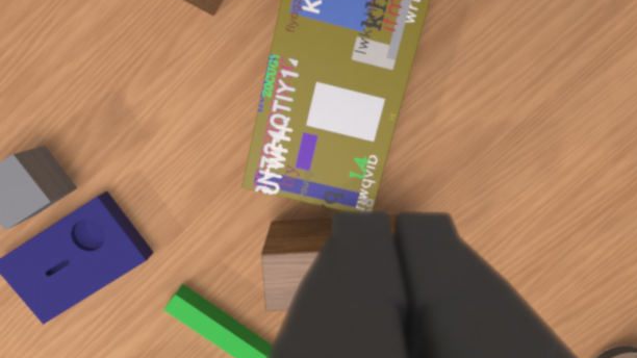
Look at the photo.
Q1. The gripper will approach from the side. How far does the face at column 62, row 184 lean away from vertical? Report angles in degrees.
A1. 0

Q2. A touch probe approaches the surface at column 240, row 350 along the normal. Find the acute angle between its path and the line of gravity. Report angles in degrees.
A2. 0

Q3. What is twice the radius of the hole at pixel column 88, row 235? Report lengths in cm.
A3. 2.2

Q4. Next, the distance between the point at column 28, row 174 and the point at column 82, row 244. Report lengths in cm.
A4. 6.0

